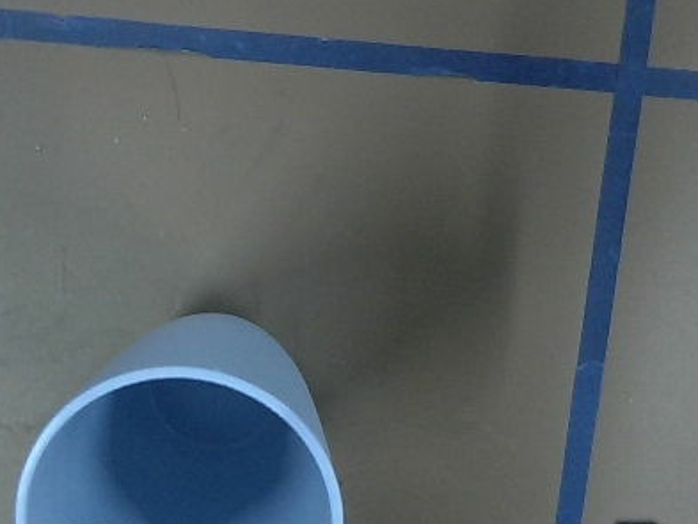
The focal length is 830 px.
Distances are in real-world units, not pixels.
How far from the spot at column 139, row 437 is the spot at column 412, row 240? Round it. Reply in plain English.
Answer:
The spot at column 412, row 240 and the spot at column 139, row 437 sit about 12 centimeters from each other.
What's the distance between the spot at column 302, row 89 and the spot at column 2, row 292? Round it. Reply in plain English.
Answer:
The spot at column 302, row 89 and the spot at column 2, row 292 are 13 centimeters apart.
How far are the spot at column 670, row 221 and the spot at column 141, row 155 from each other? Round it. Reply in plain English.
Answer:
A string stretched from the spot at column 670, row 221 to the spot at column 141, row 155 would measure 19 centimeters.
How far into the scene is the spot at column 139, row 437, counting from the camera? Round it. Reply in plain English.
Answer:
From where the picture was taken, the spot at column 139, row 437 is about 28 centimeters away.
Depth reading at the spot at column 302, row 89? Round it. Reply in plain English.
Answer:
The picture puts the spot at column 302, row 89 at a depth of 28 centimeters.
the depth at the spot at column 675, row 500? Round it. Reply in plain English.
Answer:
From the viewpoint of this photo, the spot at column 675, row 500 is 32 centimeters away.
